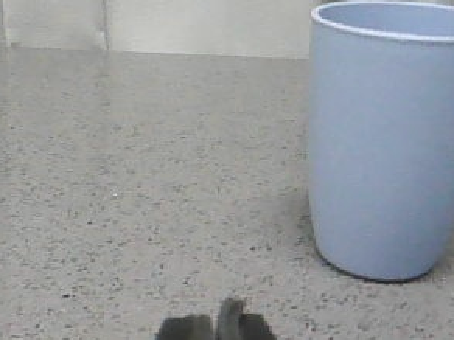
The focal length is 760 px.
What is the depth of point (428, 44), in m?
0.27
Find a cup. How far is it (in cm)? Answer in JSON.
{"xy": [405, 72], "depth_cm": 27.1}
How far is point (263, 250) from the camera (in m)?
0.34
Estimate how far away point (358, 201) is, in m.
0.30
